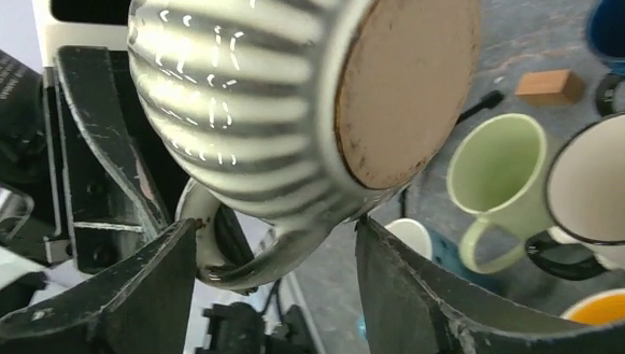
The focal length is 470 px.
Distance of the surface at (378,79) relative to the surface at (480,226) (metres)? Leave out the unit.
0.310
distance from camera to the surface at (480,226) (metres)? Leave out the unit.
0.374
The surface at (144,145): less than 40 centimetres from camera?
Yes.
